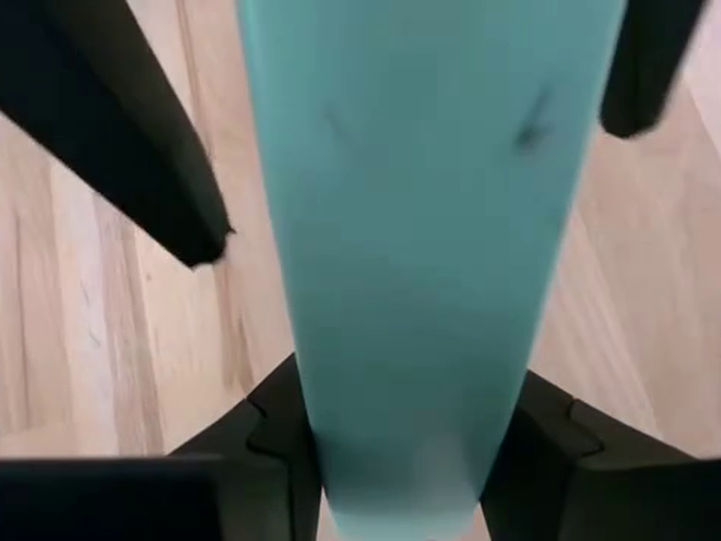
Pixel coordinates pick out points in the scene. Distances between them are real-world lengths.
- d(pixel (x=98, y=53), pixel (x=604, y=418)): 76 mm
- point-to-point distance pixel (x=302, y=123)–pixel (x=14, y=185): 281 mm
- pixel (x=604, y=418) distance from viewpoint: 69 mm
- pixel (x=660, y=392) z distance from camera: 163 mm
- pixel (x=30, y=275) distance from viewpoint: 242 mm
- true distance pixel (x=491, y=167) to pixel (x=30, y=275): 266 mm
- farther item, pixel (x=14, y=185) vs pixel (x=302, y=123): pixel (x=14, y=185)
